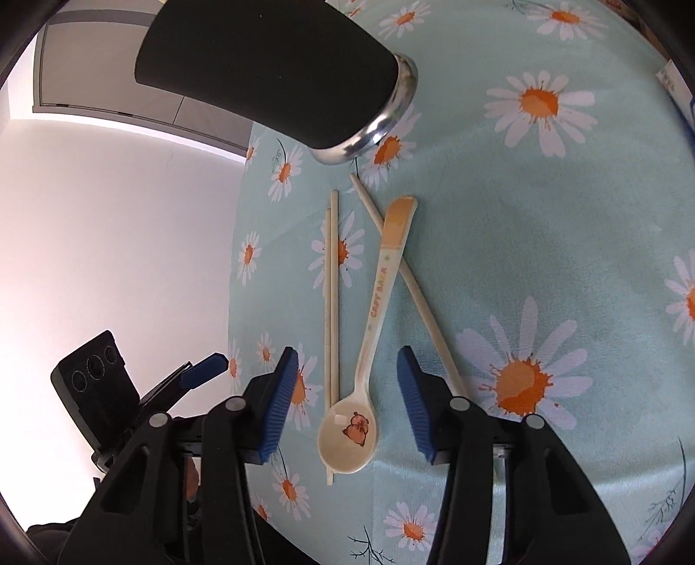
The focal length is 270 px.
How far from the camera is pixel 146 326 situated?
1012 mm

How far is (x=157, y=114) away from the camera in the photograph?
94.1cm

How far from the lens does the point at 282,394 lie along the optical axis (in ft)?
0.307

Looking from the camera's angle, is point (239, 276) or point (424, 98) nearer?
point (424, 98)

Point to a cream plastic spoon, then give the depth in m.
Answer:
(369, 330), 0.131 m

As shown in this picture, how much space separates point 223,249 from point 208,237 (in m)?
0.114

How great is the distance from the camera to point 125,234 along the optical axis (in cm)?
96.9

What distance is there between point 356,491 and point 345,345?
98 millimetres

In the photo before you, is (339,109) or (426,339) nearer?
(426,339)

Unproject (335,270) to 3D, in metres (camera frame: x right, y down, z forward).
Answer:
(-0.006, -0.011, 0.169)

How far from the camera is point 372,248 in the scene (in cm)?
15.1

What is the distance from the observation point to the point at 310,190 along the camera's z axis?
20.7 cm

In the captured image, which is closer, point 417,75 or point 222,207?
point 417,75

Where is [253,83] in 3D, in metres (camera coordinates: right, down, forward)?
(-0.051, -0.115, 0.110)

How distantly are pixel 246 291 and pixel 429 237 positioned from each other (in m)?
0.211

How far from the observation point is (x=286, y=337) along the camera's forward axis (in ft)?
0.673

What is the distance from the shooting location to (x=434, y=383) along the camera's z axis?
89mm

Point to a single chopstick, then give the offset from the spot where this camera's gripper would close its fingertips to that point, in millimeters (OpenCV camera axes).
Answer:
(416, 296), offset (33, -33, -6)

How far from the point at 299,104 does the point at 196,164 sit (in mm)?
1551
